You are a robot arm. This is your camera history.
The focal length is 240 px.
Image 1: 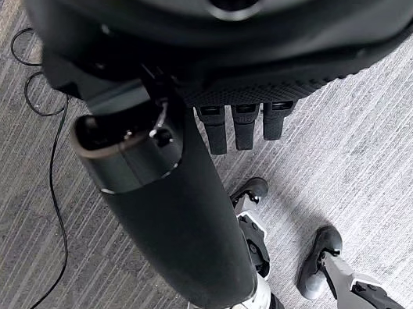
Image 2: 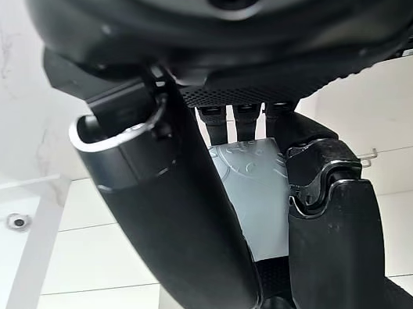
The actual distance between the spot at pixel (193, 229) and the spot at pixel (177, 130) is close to 2.9 centimeters.
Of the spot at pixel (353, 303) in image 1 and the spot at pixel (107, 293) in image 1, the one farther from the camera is the spot at pixel (107, 293) in image 1.
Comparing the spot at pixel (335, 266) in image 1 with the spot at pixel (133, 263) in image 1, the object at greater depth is the spot at pixel (133, 263) in image 1.
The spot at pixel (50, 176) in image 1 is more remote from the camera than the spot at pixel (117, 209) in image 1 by 55.6 centimeters.
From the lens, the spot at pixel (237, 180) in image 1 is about 58.1 centimeters away.
